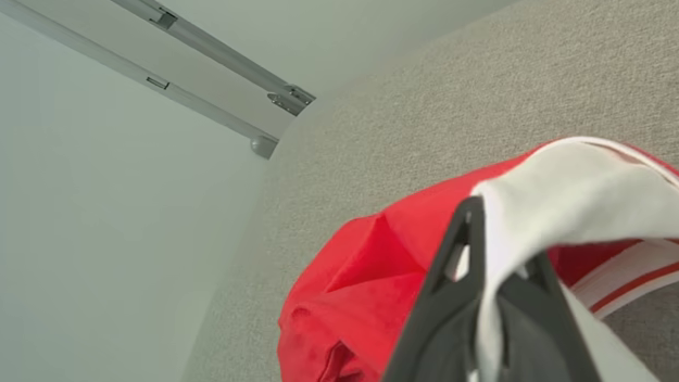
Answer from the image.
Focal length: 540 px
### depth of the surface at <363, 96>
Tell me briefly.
Roughly 20.8 inches from the viewpoint.

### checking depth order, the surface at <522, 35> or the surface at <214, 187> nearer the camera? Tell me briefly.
The surface at <522, 35> is closer to the camera.

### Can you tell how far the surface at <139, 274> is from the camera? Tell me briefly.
Roughly 34.4 inches from the viewpoint.

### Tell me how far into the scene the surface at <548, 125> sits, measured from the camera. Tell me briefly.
Maybe 11.5 inches.

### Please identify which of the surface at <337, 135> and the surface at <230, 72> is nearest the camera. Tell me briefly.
The surface at <337, 135> is the nearer one.

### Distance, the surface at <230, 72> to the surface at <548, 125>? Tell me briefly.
Approximately 32.4 inches.

